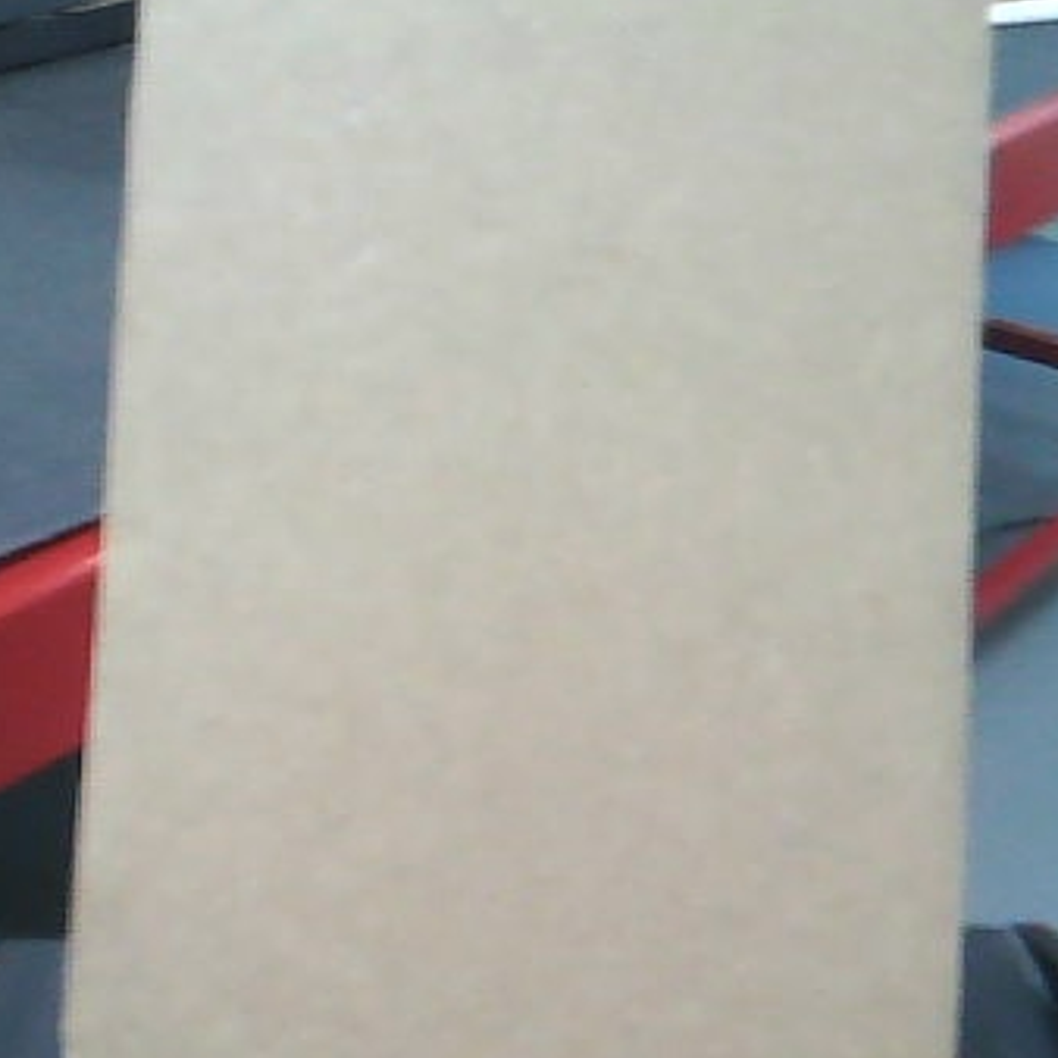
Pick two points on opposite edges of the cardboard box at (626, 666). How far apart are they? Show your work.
True span ≈ 4.8 cm
Endpoints: (96, 648), (969, 679)
Span in pixels = √((969 − 96)² + (679 − 648)²) = 874 px
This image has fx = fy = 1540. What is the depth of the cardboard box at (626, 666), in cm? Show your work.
Depth = focal length × true span / span in pixels = 1540 × 4.8 / 874 = 8.5 cm
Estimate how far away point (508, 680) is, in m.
0.085
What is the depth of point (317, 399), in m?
0.086
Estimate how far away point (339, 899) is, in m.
0.084
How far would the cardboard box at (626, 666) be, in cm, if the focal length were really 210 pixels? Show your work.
Depth = focal length × true span / span in pixels = 210 × 4.8 / 874 = 1.2 cm
